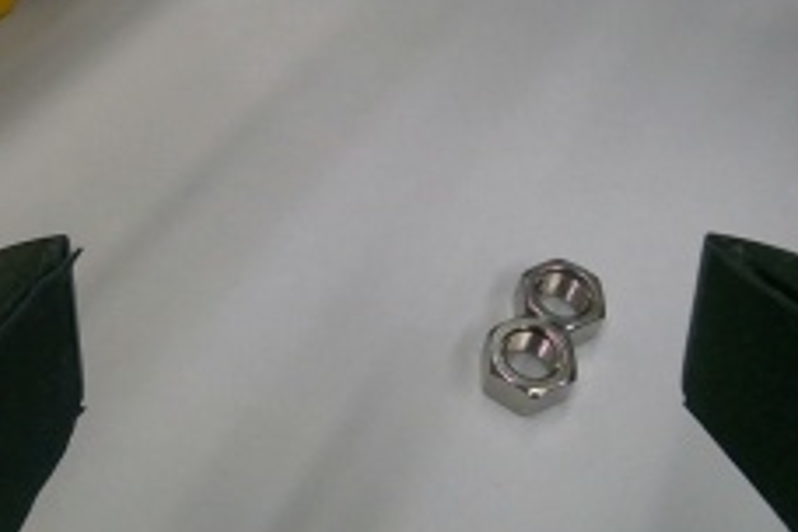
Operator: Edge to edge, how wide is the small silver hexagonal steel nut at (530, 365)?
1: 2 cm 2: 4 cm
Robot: 1: 2 cm
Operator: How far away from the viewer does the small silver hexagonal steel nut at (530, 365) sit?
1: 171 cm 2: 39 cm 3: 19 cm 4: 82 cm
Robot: 3: 19 cm
